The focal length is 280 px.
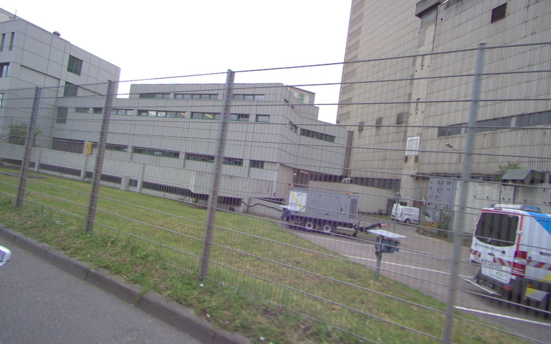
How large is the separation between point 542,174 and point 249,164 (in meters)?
23.4

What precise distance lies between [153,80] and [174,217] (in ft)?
28.4

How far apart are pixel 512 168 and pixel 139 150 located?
130ft

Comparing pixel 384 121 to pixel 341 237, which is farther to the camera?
pixel 341 237

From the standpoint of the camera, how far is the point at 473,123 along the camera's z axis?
2.16 metres

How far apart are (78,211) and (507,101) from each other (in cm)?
1124

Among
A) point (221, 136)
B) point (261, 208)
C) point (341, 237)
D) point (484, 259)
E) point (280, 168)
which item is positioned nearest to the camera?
point (221, 136)

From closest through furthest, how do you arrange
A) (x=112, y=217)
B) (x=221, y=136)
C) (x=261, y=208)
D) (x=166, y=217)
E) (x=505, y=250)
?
1. (x=505, y=250)
2. (x=221, y=136)
3. (x=112, y=217)
4. (x=166, y=217)
5. (x=261, y=208)

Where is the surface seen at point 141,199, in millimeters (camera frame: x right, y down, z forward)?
(-9247, 1313, 19373)

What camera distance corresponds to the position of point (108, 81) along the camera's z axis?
15.1ft

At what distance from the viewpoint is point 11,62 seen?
3306 cm

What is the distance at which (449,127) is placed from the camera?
2.23m

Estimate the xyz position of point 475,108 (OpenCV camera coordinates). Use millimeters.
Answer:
(1516, -525, 2166)

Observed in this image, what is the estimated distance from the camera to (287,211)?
12.9 meters

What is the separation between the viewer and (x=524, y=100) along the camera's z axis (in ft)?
6.67

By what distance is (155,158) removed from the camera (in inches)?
1199

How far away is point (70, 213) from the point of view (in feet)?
27.5

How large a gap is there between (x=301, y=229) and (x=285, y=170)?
11.3m

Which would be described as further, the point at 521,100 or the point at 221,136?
the point at 221,136

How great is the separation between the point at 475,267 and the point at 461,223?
7.46 metres

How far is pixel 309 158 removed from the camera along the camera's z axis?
29.6 m

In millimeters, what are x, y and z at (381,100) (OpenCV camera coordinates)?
(932, -678, 2525)

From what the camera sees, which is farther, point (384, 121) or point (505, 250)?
point (384, 121)
